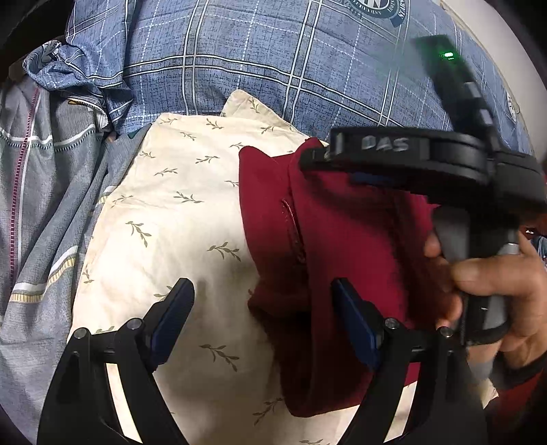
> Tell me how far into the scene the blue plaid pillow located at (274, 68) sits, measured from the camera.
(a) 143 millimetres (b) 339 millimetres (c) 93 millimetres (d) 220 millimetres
d
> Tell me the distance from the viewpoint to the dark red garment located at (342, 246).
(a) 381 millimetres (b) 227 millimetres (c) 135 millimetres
c
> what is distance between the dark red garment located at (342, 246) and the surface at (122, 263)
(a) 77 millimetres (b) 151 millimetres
b
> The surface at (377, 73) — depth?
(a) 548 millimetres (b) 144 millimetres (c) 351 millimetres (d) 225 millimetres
d
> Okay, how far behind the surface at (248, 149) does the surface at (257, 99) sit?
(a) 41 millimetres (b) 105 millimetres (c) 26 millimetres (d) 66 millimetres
d
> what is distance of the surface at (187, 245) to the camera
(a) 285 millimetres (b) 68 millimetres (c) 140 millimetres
c
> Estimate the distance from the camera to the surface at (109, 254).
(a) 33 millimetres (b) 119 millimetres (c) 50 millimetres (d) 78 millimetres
b
